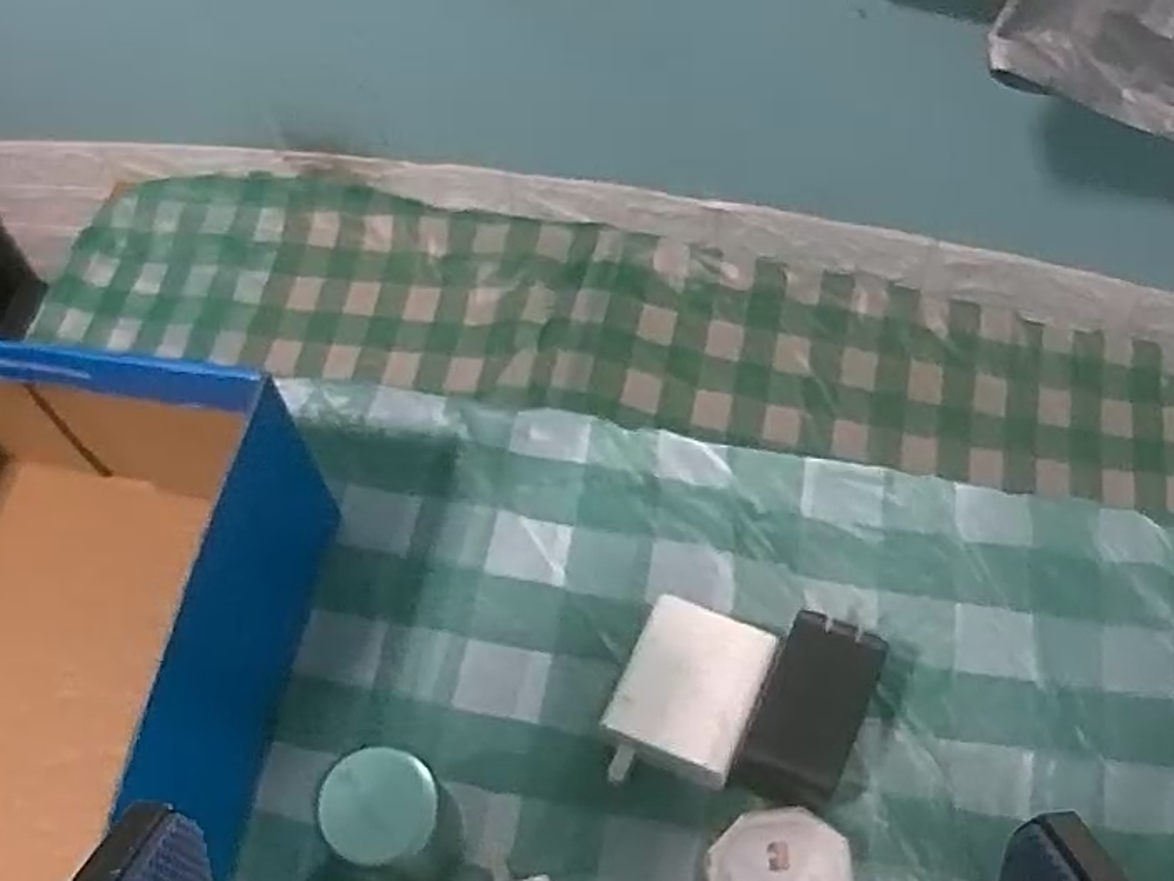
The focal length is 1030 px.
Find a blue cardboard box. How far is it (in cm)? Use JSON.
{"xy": [15, 593], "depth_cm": 43.5}
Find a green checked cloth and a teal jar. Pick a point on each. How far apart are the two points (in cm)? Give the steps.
Green checked cloth: pixel (292, 276), depth: about 94.8 cm
Teal jar: pixel (386, 818), depth: about 32.7 cm
Offset in the image plane: about 41.5 cm
Depth offset = 94.8 - 32.7 = 62.1 cm
Straight-line distance = sqrt(offset in the image plane^2 + depth offset^2) = sqrt(41.5^2 + 62.1^2) = 74.7 cm
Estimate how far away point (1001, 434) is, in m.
0.841
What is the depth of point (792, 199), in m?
0.864
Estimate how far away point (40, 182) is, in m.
1.060
